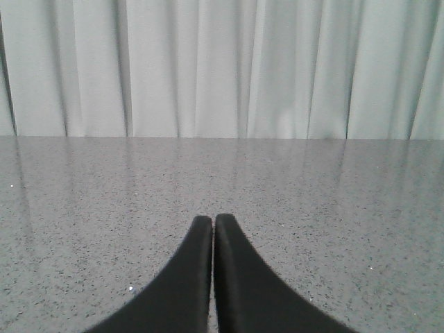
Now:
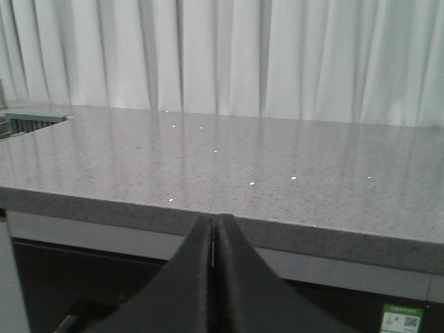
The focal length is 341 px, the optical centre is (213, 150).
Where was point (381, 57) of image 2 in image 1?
[265, 58]
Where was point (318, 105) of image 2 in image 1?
[198, 118]
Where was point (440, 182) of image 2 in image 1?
[351, 238]
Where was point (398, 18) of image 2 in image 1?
[281, 10]
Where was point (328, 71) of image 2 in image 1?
[205, 75]
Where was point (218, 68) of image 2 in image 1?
[60, 71]
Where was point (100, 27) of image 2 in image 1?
out of view
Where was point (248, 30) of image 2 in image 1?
[95, 19]
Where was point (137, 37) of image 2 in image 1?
out of view
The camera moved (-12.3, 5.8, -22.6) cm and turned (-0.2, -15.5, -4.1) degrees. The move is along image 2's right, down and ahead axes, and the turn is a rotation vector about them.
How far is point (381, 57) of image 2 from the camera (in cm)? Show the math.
In image 1: (265, 58)
Lens distortion: small
Without the rotation = (265, 58) rotated by (0.2, 15.5, 4.1) degrees = (373, 57)
Parallax in x = 373 - 381 = -8 px, too small to triangulate
Estimated depth: about 90.6 cm
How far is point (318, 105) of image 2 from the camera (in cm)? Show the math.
In image 1: (198, 118)
Lens distortion: small
Without the rotation = (198, 118) rotated by (0.2, 15.5, 4.1) degrees = (294, 118)
Parallax in x = 294 - 318 = -24 px
Pixels from centre = 294 - 213 = 81 px
Depth = (focal length * move right - pixels from centre * move ahead) / parallax = (341 * (-12.3) - 81 * (-22.6)) / (-24) = (-4194.3 - (-1830.6)) / (-24) = -2363.7 / (-24) = 98.5 cm
